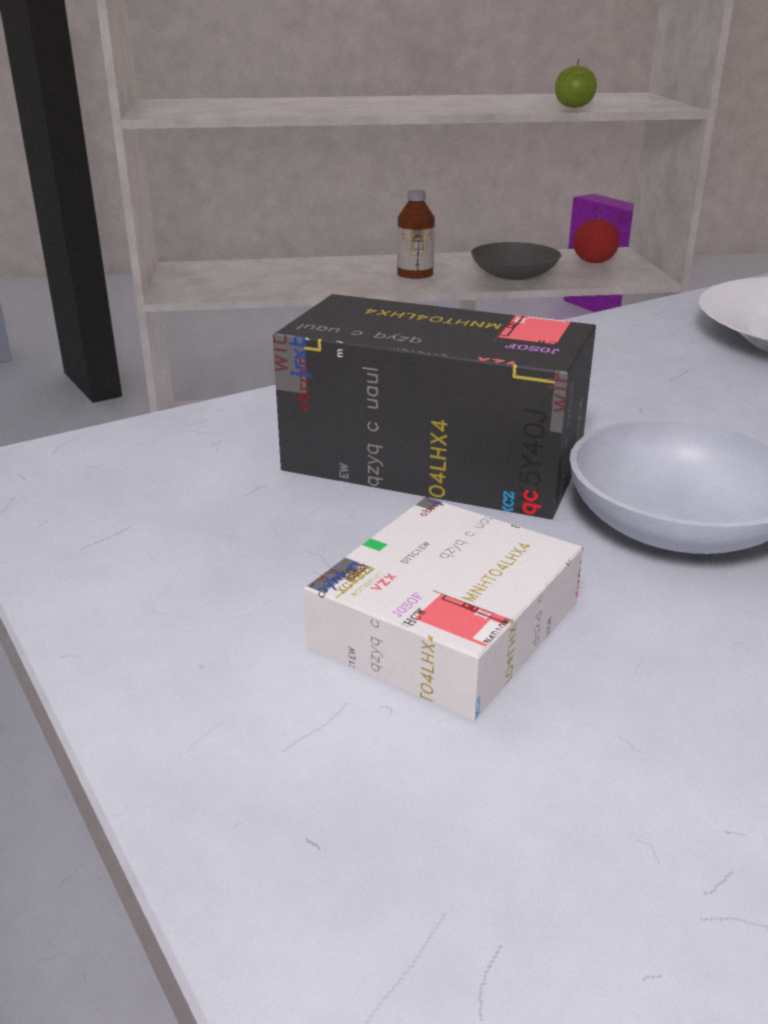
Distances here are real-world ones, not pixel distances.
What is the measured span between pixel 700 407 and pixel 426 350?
207 mm

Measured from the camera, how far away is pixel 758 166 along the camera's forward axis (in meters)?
3.766

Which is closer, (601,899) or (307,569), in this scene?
(601,899)

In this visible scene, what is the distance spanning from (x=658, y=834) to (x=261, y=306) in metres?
1.350

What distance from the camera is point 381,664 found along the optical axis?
333mm

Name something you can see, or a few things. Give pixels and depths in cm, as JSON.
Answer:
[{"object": "bowl", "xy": [676, 483], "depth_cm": 45.6}]

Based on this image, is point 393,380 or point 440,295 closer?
point 393,380

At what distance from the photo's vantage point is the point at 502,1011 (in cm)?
23.0

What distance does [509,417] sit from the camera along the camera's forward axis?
1.373 feet

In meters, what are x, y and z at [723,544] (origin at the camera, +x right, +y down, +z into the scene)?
(0.137, 0.013, 0.382)

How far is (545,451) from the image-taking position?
42.0 centimetres

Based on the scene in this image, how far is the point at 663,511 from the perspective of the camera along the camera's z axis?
0.434 metres

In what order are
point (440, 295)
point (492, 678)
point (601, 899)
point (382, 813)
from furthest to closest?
1. point (440, 295)
2. point (492, 678)
3. point (382, 813)
4. point (601, 899)

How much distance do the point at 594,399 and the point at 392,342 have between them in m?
0.175

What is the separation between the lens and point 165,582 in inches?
15.39

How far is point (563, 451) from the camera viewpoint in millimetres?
428

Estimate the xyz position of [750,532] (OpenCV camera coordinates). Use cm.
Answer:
(14.6, 0.8, 37.8)

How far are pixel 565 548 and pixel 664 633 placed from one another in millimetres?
49
